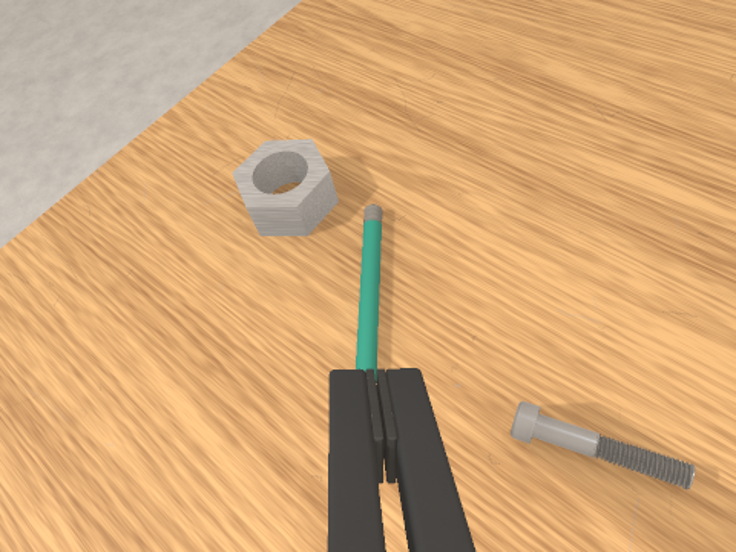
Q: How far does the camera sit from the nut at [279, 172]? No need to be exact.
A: ~28 cm
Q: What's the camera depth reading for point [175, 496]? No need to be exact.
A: ~21 cm
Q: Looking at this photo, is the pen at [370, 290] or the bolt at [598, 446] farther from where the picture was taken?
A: the pen
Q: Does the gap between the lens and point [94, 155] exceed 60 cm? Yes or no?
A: yes
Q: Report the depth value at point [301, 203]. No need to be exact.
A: ~25 cm
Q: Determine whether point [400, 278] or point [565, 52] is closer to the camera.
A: point [400, 278]
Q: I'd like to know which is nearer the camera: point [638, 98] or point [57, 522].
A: point [57, 522]
